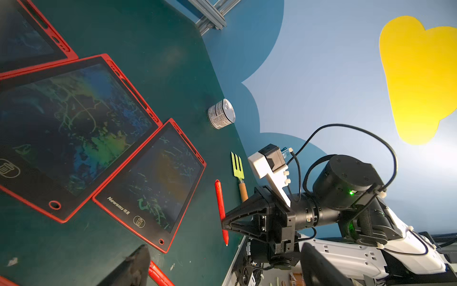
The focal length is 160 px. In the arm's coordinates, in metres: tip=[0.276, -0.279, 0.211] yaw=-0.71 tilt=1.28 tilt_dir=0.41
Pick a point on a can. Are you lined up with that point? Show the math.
Can: at (221, 112)
Spot straight below the gripper: (87, 255)
Offset right in the image ≈ 0.181 m
Offset up in the image ≈ 0.345 m
Image right, in the arm's axes = (cos(yaw), sin(yaw)) = (cos(-0.71), sin(-0.71)) = (0.758, -0.652)
Image up, in the arm's axes = (-sin(yaw), cos(yaw)) = (0.652, 0.758)
Move = offset right × image right + offset up × image up = 0.181 × (0.758, -0.652) + 0.345 × (0.652, 0.758) = (0.362, 0.143) m
Goal = tip + move = (0.276, -0.279) + (0.362, 0.143) = (0.638, -0.136) m
Length of the move = √(0.362² + 0.143²) = 0.389 m
Lined up (within 0.02 m)? 0.389 ≥ 0.02, so no
